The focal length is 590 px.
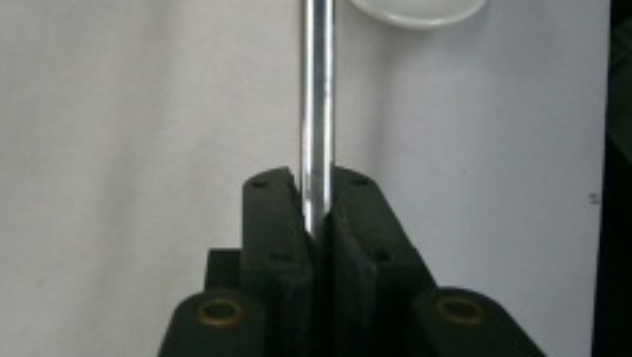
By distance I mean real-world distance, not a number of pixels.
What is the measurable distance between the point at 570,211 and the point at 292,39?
90 millimetres

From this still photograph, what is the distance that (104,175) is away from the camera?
156 millimetres

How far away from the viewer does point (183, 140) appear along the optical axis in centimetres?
16.1

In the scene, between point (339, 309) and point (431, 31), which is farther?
point (431, 31)

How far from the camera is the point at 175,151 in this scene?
0.160 metres

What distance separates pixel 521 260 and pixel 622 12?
13.6 cm

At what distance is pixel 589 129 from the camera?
0.173 m

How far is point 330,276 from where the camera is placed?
90mm

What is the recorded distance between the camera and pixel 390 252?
8.1 centimetres

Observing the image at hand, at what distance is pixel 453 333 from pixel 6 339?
0.123 m

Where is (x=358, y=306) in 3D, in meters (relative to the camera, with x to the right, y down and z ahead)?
(0.005, 0.017, 0.079)

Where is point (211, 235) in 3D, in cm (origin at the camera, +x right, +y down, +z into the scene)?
(-2.8, 1.5, 15.6)

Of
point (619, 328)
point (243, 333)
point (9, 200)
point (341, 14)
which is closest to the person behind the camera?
point (243, 333)

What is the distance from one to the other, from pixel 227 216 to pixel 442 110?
0.067 m

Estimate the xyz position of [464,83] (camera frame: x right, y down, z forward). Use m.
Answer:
(0.042, -0.027, 0.172)

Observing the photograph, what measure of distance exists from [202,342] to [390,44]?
0.126 meters

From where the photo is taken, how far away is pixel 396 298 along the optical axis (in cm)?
7.8

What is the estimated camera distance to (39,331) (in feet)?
0.477

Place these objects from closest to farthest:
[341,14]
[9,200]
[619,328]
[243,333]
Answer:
[243,333], [9,200], [341,14], [619,328]

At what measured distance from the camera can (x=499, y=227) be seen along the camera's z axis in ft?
0.537

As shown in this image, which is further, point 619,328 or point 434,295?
point 619,328

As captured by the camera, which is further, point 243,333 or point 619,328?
point 619,328

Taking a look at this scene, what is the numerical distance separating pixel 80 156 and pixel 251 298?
0.334ft
